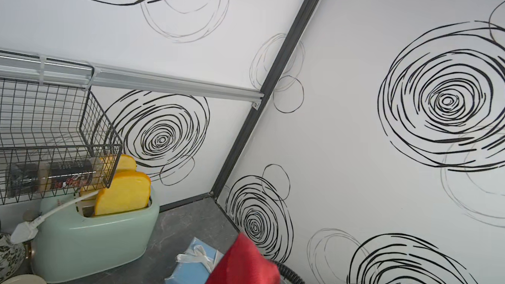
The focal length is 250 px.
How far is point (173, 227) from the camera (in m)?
0.78
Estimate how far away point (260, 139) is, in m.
0.90
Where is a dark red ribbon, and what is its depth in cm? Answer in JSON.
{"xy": [243, 281], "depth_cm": 8.2}
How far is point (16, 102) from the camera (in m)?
0.41
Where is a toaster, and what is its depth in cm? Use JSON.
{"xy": [80, 244], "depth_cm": 49.9}
